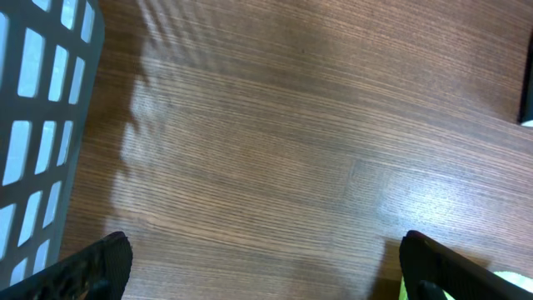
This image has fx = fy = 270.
Along the gripper's forward direction, how far do the fingertips have left to the dark grey slatted plastic basket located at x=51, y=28? Give it in cm.

~7.3 cm

What lateral and vertical jog brings the TCP onto the line toward the dark grey slatted plastic basket? Give it in cm.

left: 10.5 cm; up: 6.8 cm

